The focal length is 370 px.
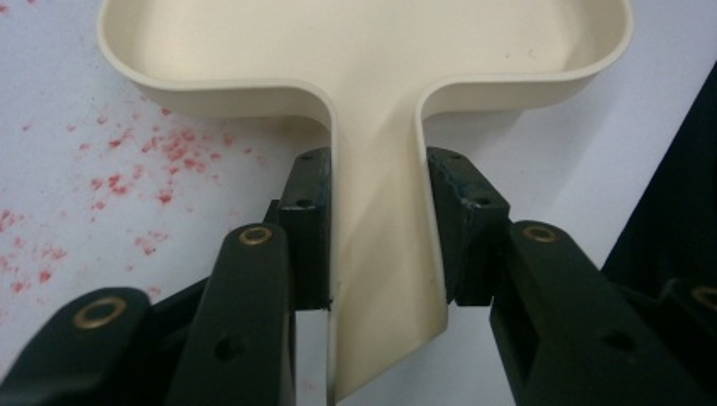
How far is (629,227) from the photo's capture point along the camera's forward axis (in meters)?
0.164

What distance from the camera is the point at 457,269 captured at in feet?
0.259

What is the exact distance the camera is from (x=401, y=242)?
0.330ft

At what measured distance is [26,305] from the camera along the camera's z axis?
0.446 feet

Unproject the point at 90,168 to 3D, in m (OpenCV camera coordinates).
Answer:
(-0.105, -0.014, 0.144)

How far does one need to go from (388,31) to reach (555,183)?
0.091m

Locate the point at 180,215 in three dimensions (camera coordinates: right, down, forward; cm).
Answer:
(-6.9, 0.5, 14.2)

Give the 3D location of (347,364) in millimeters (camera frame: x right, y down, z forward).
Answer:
(-2, 41, 92)

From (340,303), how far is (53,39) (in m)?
0.162

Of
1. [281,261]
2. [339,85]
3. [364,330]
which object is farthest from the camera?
[339,85]

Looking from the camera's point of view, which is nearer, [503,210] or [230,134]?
[503,210]

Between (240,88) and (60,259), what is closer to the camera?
(240,88)

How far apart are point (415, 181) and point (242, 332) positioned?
0.220 feet

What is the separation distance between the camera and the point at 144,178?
5.65 inches

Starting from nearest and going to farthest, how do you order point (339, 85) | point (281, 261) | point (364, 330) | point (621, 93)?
point (281, 261)
point (364, 330)
point (339, 85)
point (621, 93)

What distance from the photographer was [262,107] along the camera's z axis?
0.113 m

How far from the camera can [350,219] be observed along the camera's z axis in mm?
104

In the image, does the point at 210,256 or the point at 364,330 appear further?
the point at 210,256

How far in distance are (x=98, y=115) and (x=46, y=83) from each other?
0.084 ft

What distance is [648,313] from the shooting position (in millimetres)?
62

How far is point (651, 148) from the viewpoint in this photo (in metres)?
0.154

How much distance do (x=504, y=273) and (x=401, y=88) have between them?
0.079 metres

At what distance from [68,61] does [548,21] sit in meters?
0.193
